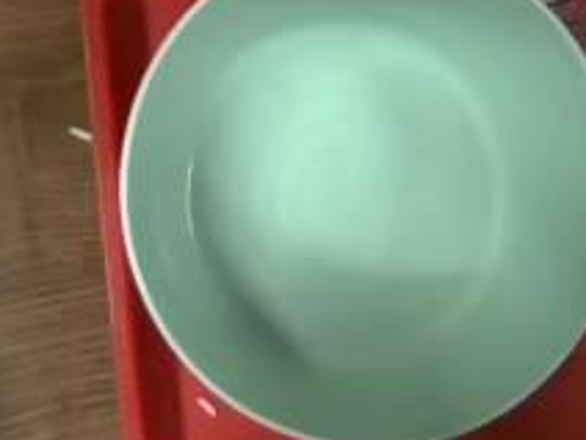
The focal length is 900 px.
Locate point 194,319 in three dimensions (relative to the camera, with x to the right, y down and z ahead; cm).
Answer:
(-2.1, 2.3, 21.6)

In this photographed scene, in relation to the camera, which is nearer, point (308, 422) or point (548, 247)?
point (308, 422)

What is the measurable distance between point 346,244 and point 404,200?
2.0cm

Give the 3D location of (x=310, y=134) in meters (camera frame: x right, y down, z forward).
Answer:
(0.006, -0.023, 0.248)

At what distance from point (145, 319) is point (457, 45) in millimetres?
107

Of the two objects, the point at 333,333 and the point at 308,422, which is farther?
the point at 333,333

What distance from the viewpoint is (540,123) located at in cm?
23.3

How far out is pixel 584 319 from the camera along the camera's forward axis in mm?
220

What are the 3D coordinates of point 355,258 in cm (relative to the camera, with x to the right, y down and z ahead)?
(1.8, 1.1, 25.1)

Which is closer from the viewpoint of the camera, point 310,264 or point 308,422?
point 308,422

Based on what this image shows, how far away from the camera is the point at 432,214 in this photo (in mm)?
254

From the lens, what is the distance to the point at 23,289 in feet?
0.793

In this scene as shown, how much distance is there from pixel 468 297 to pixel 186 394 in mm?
80

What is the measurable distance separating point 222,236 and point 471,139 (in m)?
0.074

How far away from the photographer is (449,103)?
25.1 cm

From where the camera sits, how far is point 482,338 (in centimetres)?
24.2

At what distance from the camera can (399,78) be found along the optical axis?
0.249 m

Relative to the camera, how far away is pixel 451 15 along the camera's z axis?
229 mm

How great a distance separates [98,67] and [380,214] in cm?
8.0

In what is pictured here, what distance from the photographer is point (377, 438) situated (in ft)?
0.700

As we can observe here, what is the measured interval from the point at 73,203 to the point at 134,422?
0.186ft
